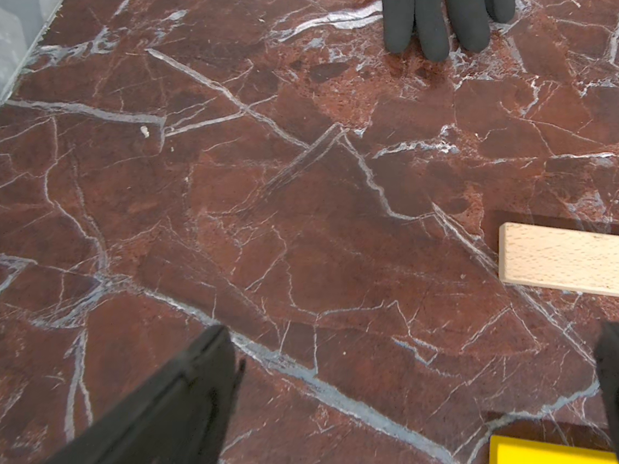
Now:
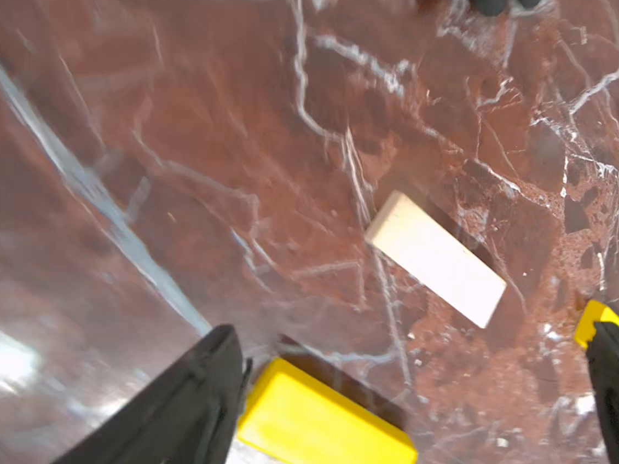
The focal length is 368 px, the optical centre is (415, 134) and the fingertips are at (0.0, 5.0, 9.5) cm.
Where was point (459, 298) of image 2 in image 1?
out of view
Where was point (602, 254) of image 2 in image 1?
out of view
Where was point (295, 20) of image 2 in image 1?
[352, 154]
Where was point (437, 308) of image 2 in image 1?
[614, 309]
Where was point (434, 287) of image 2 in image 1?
[596, 290]
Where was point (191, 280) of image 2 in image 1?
[384, 399]
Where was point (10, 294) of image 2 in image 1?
out of view
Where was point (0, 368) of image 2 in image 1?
out of view
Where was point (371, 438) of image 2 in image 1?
out of view
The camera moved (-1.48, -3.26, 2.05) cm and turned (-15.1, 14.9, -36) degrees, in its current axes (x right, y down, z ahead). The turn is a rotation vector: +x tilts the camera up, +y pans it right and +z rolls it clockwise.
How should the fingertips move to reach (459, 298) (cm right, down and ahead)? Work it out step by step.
In image 1: out of view, so can't triangulate
Estimated depth: about 21.2 cm
Right of the camera: about 2.6 cm
Down from the camera: about 8.8 cm
From the fingertips = (right, down, depth) - fingertips = (2.6, 8.8, 21.2) - (0.0, 5.0, 9.5) = (2.6, 3.8, 11.7) cm
Would closing now pinch that exact spot? no
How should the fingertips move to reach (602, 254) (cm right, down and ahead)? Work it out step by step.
In image 1: out of view, so can't triangulate
Estimated depth: about 28.5 cm
Right of the camera: about 14.5 cm
Down from the camera: about 8.7 cm
From the fingertips = (right, down, depth) - fingertips = (14.5, 8.7, 28.5) - (0.0, 5.0, 9.5) = (14.5, 3.7, 19.0) cm
Would closing now pinch that exact spot? no
